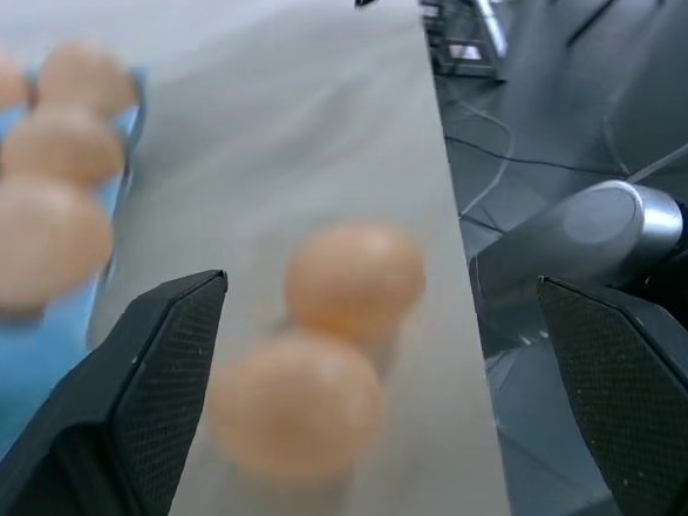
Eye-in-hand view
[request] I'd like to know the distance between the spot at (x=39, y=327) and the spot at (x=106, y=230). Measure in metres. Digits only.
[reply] 0.033
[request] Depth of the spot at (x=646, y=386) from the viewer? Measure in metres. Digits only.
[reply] 0.066
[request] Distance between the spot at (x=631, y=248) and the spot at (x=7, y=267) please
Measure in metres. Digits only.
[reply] 0.340
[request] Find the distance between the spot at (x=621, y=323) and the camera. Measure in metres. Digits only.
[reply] 0.073
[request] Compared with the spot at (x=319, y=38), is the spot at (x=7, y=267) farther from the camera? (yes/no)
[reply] no
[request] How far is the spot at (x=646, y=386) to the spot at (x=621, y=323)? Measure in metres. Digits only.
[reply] 0.010
